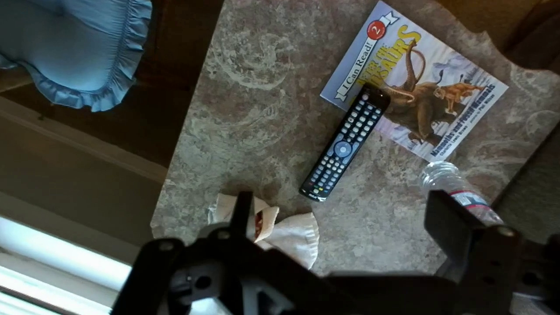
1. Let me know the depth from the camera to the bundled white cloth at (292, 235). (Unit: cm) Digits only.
57.0
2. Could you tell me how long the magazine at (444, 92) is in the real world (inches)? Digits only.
8.8
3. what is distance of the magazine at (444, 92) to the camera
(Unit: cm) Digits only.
47.1
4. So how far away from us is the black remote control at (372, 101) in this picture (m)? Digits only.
0.456
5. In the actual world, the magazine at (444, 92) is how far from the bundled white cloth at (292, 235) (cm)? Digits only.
33.6
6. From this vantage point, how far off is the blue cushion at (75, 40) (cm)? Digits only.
61.5
